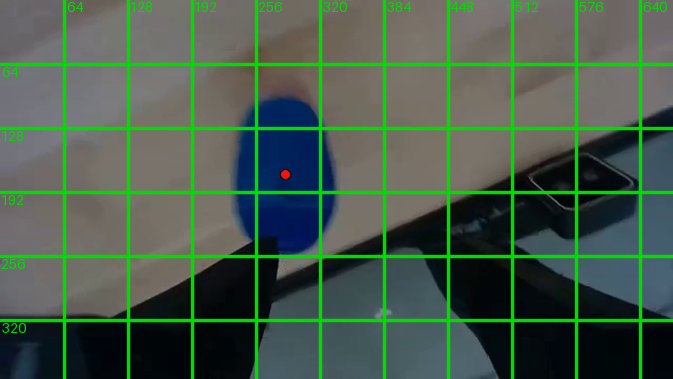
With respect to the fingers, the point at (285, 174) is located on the left.
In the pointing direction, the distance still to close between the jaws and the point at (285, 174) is 3 cm.
